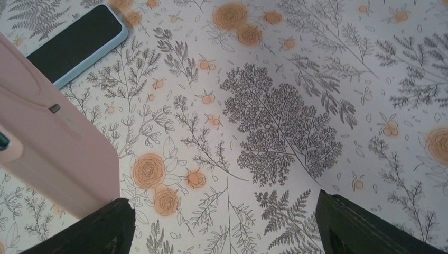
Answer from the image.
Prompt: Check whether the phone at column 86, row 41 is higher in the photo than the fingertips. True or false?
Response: True.

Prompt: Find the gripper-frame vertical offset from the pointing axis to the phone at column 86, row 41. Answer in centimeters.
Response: Go 4.8cm up.

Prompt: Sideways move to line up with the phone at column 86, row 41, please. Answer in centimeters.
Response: For the phone at column 86, row 41: 19.8cm to the left.

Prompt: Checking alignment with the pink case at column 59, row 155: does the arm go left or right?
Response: Left, judging by the image.

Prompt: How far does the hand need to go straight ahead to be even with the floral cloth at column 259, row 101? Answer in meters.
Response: 0.175m.

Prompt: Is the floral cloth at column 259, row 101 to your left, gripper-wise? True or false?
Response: False.

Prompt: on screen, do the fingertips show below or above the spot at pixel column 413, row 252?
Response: The fingertips appear above the spot at pixel column 413, row 252 in the photo.

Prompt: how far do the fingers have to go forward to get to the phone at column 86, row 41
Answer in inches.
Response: Estimated 9.9in.

